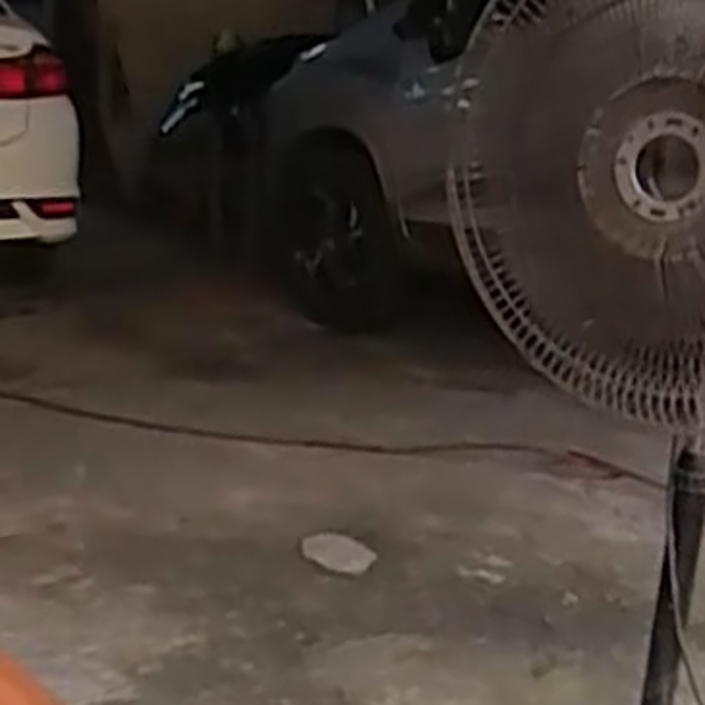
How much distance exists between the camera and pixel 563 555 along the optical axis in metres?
2.353

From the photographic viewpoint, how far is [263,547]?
7.632ft

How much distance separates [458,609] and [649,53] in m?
1.224

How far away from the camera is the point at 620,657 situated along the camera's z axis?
1.892m

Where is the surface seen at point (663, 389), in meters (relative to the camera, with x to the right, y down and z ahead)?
(0.303, 0.036, 1.175)

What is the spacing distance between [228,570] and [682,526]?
1108mm

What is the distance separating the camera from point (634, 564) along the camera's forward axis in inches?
92.69

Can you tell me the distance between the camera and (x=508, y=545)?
2.375 metres

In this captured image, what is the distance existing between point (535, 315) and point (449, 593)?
106.9cm

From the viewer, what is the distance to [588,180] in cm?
107.3

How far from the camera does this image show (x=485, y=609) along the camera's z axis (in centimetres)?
204.5

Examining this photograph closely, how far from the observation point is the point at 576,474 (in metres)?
2.817

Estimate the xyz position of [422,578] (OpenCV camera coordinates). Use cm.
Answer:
(12.7, 41.3, 219.7)

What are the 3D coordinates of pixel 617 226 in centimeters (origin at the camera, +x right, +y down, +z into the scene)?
(23.5, -11.1, 107.6)

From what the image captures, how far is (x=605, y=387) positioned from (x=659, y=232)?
18.6cm

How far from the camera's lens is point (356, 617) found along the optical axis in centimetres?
201.2
